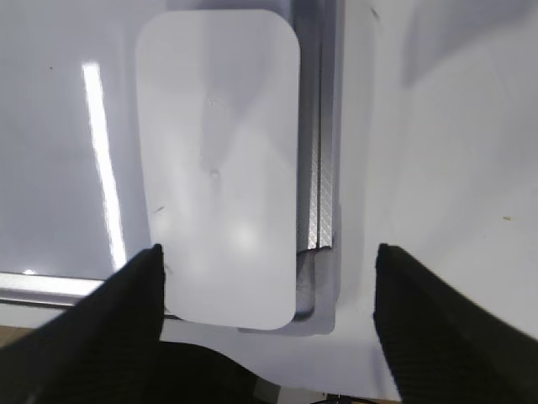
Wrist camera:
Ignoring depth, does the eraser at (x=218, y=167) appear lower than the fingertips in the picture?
no
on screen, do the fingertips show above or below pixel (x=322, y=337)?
above
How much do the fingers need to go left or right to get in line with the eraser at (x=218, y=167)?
left 18 millimetres
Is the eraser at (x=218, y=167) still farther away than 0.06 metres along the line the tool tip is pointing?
no
